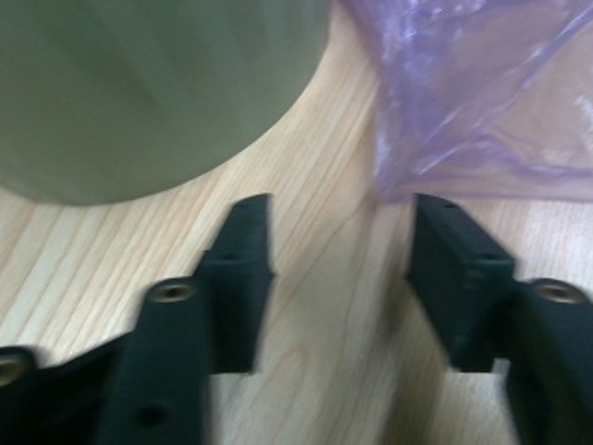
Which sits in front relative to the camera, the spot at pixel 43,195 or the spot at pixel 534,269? the spot at pixel 534,269
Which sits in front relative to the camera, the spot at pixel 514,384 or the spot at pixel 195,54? the spot at pixel 514,384
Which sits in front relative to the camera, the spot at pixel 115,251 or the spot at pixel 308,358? the spot at pixel 308,358
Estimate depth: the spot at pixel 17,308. 127 millimetres
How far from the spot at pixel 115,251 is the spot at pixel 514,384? 115 millimetres
